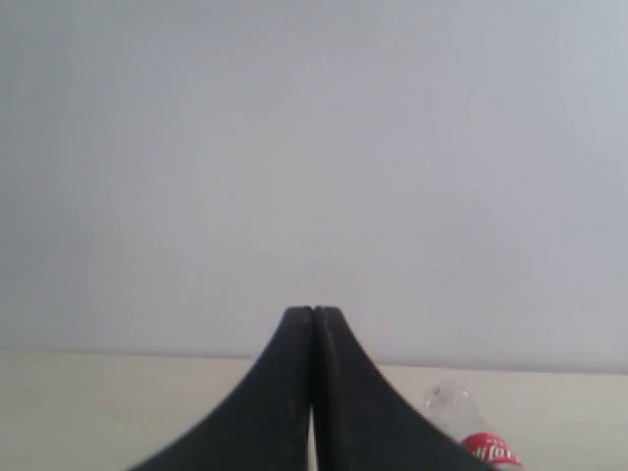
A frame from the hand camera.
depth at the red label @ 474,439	47.2 centimeters
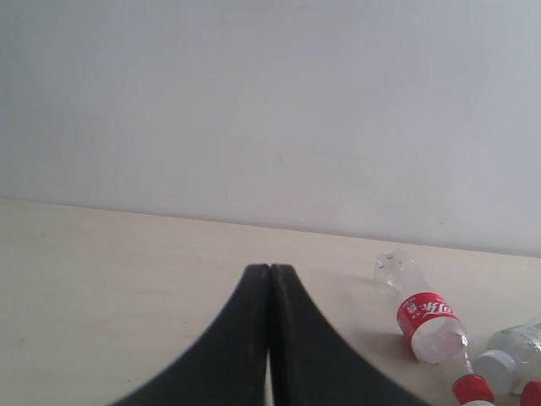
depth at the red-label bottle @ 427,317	44.7 centimeters
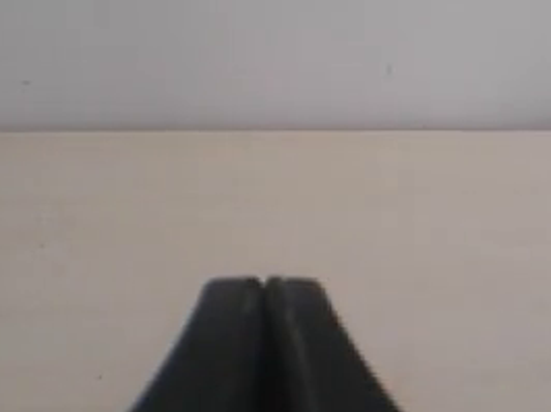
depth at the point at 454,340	51.2 centimeters
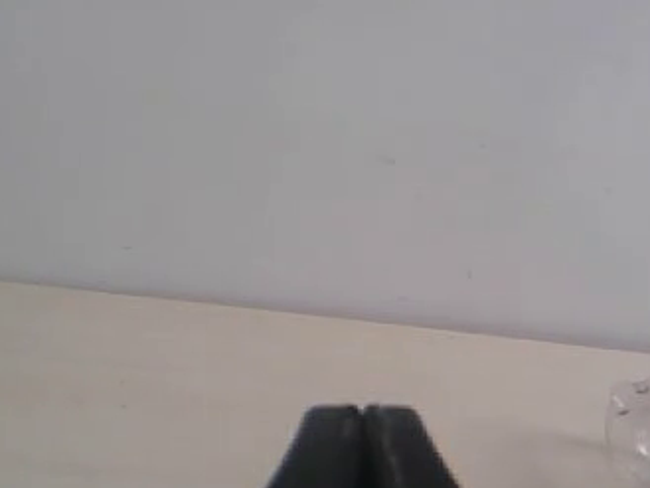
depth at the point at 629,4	64.9 centimeters
